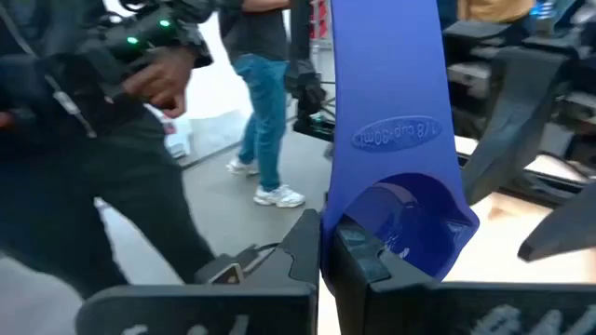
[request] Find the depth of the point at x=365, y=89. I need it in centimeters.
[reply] Roughly 9.4 cm from the viewpoint.
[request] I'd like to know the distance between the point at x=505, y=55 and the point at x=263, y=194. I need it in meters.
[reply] I'd say 1.677 m.
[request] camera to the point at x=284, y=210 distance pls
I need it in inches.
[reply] 69.0 in or so.
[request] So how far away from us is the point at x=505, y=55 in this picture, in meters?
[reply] The point at x=505, y=55 sits about 0.140 m away.
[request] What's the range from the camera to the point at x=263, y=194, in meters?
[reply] Somewhere near 1.781 m.
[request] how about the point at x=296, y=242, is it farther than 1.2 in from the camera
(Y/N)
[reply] Y
